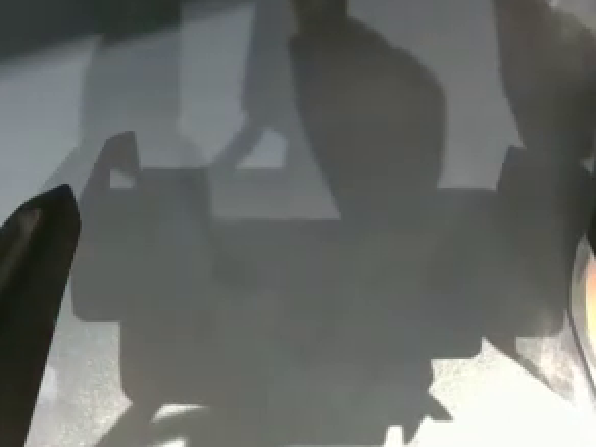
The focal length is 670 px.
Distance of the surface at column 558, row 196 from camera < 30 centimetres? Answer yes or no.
yes
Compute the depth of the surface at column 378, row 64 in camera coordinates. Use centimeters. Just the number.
17.1
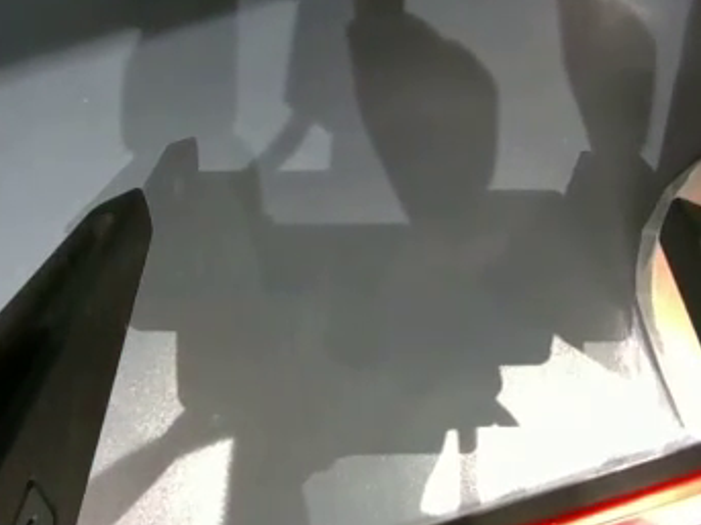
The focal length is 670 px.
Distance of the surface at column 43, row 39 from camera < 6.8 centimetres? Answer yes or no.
no
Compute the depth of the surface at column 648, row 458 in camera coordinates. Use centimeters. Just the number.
16.8
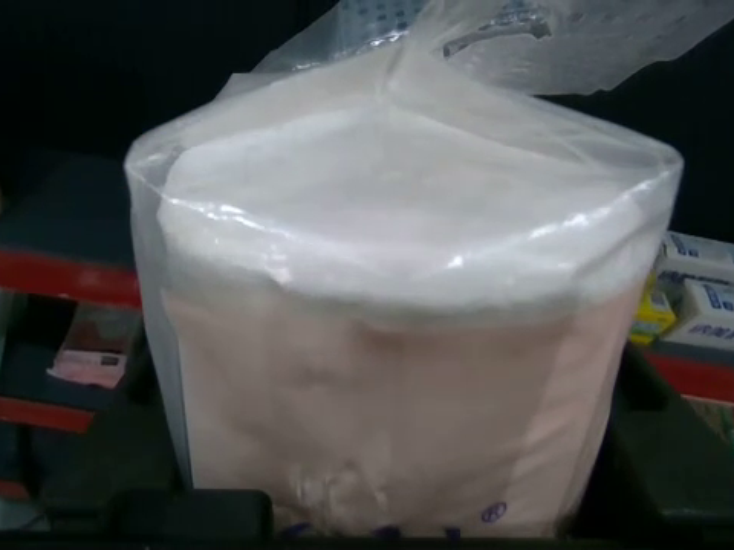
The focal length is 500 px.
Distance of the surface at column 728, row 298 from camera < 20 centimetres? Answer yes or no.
no
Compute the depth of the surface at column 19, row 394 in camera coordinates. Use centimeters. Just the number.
75.8
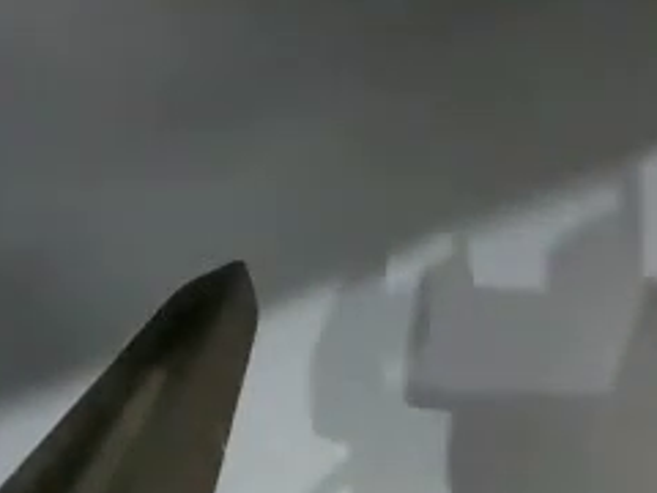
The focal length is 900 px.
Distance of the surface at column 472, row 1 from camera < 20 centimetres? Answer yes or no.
no
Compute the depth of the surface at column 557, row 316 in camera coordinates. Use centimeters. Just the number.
24.5
